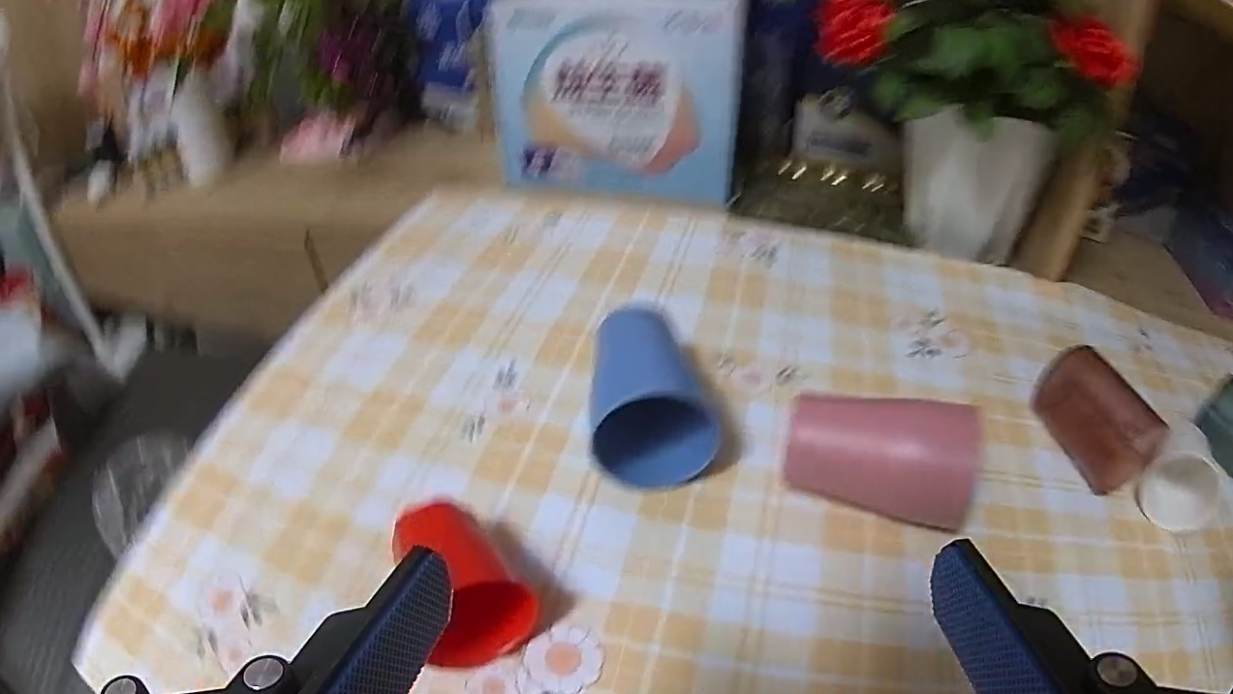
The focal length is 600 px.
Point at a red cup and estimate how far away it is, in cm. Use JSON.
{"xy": [495, 613], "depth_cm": 26.9}
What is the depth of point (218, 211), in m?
0.68
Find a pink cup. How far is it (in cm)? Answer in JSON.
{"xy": [898, 459], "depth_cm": 29.6}
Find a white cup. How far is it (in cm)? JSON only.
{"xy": [1178, 490], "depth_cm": 31.6}
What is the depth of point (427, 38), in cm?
74.3
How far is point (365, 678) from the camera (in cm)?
7.5
